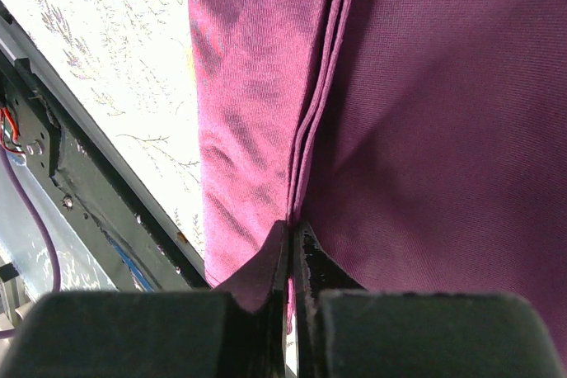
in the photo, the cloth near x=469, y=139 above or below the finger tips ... Above.
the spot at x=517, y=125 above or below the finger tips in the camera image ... Above.
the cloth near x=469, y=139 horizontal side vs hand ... Right.
